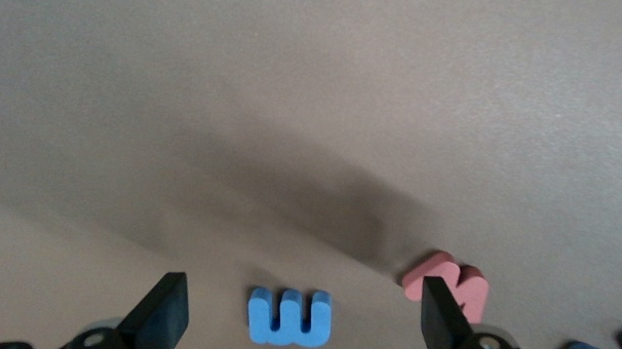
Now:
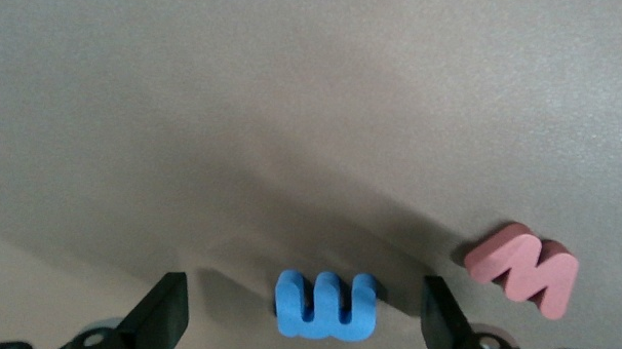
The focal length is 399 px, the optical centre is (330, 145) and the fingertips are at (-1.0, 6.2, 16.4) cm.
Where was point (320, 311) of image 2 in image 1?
[285, 322]
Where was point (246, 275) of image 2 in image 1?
[225, 280]
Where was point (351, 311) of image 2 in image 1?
[310, 322]
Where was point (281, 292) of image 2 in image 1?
[254, 305]
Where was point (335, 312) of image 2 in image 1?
[297, 323]
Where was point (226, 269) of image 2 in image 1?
[209, 272]
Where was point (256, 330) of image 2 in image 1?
[231, 336]
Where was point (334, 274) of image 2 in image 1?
[297, 290]
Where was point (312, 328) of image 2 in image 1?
[278, 337]
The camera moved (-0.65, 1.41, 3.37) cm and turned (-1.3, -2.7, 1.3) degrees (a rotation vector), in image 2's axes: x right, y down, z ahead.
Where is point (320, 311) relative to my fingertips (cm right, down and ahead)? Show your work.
In image 1: (285, 322)
Lens distortion: small
Without the rotation = (285, 322) rotated by (1.3, 2.7, -1.3) degrees = (308, 311)
Disparity in x = 308 - 320 = -12 px
Pixels from centre = 308 - 330 = -22 px
Depth = (focal length × move right - pixels from centre × move ahead) / disparity = (399 × (-0.65) - (-22) × 3.37) / (-12) = (-259.35 - (-74.14)) / (-12) = -185.21 / (-12) = 15.4 cm
Right of the camera = (x - centre x) × depth / focal length = (320 - 330) × 15.4 / 399 = -0.4 cm
Down from the camera = (y - centre y) × depth / focal length = (311 - 145) × 15.4 / 399 = 6.4 cm
Offset = (right, down, depth) - fingertips = (-0.4, 6.4, 15.4) - (-1.0, 6.2, 16.4) = (0.6, 0.2, -1.0) cm
Is that point where the fingertips would close? yes
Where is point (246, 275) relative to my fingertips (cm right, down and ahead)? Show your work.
In image 1: (225, 280)
Lens distortion: small
Without the rotation = (225, 280) rotated by (1.3, 2.7, -1.3) degrees = (248, 271)
Disparity in y = 271 - 275 = -4 px, too small to triangulate
Depth ≈ 15.2 cm
Right of the camera = (x - centre x) × depth / focal length = (246 - 330) × 15.2 / 399 = -3.2 cm
Down from the camera = (y - centre y) × depth / focal length = (275 - 145) × 15.2 / 399 = 5.0 cm
Offset = (right, down, depth) - fingertips = (-3.2, 5.0, 15.2) - (-1.0, 6.2, 16.4) = (-2.2, -1.2, -1.2) cm
Is that point where the fingertips would close? maybe
